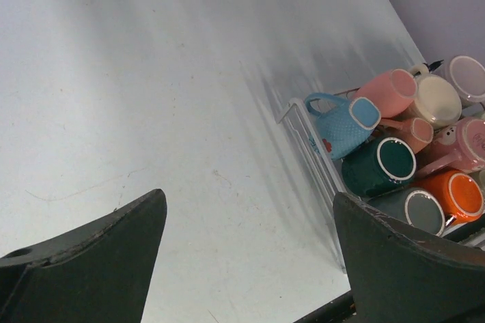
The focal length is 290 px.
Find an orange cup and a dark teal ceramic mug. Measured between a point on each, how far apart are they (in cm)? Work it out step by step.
Orange cup: at (451, 186), depth ≈ 45.3 cm
Dark teal ceramic mug: at (378, 167), depth ≈ 43.4 cm
Gap in the image plane ≈ 12.5 cm
Depth gap = 45.3 - 43.4 = 1.9 cm
Distance = √(gap in the image plane² + depth gap²) = √(12.5² + 1.9²) = 12.6 cm
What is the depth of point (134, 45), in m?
0.535
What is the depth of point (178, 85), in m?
0.533
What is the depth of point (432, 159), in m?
0.497
